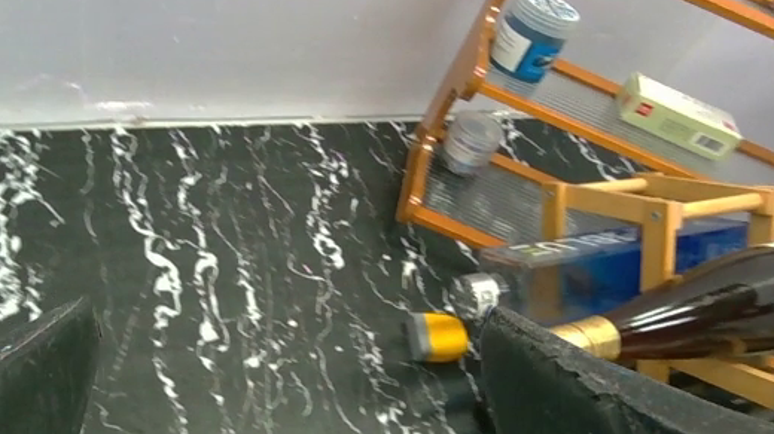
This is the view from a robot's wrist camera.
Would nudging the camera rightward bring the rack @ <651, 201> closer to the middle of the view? yes
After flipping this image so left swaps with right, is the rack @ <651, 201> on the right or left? left
